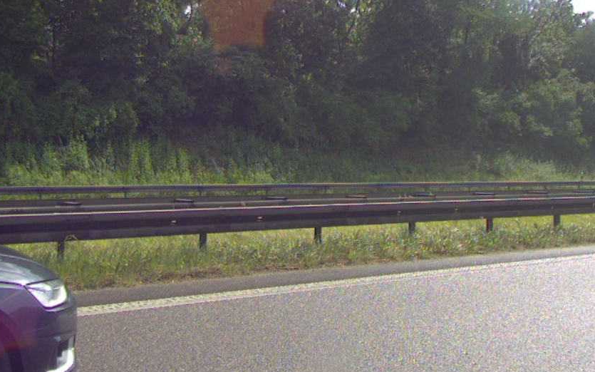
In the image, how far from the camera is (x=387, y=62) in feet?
175

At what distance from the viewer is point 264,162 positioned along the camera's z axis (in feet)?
134

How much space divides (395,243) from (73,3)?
33211 mm

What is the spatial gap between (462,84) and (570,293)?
164 ft

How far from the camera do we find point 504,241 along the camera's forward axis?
1194 centimetres

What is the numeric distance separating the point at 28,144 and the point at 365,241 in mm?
26438

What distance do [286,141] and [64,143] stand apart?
52.8ft

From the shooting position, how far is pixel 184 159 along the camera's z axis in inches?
1494

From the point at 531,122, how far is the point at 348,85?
16.8m

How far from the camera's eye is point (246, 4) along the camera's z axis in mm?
50114

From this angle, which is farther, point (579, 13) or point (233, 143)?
point (579, 13)

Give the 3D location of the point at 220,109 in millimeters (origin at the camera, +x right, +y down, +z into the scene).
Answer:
(-4679, -4469, 42434)

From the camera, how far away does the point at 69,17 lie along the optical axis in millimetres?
37783

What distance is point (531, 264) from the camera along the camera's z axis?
9.70m

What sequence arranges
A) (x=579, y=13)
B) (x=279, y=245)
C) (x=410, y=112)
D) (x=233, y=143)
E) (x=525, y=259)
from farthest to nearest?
1. (x=579, y=13)
2. (x=410, y=112)
3. (x=233, y=143)
4. (x=525, y=259)
5. (x=279, y=245)

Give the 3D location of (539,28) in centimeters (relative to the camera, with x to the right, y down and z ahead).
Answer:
(2324, -1501, 7447)

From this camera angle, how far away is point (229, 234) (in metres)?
9.58

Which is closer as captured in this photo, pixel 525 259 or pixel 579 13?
pixel 525 259

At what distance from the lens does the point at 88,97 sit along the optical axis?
37000 mm

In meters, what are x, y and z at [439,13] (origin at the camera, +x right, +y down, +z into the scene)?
(10.05, -12.13, 53.74)

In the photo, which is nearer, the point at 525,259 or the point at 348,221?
the point at 525,259

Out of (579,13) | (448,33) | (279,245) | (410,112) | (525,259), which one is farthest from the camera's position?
(579,13)

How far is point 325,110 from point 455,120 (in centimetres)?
1233
